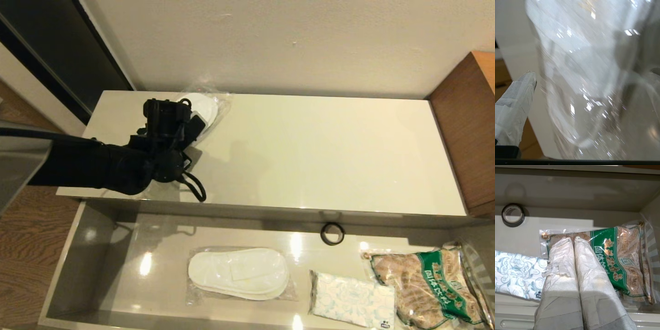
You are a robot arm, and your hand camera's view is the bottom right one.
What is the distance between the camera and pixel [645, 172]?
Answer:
Approximately 14.5 inches.
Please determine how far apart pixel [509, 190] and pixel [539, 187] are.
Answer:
Approximately 3.2 inches.
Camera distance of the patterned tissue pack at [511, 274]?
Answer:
Approximately 17.6 inches.
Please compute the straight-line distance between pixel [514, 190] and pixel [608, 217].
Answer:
Approximately 10.4 inches.
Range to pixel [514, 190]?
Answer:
Approximately 17.7 inches.
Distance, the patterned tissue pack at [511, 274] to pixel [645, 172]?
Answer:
Approximately 14.0 inches.
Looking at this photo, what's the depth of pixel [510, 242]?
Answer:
Approximately 20.1 inches.
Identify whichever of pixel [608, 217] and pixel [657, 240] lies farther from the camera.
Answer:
Pixel [608, 217].
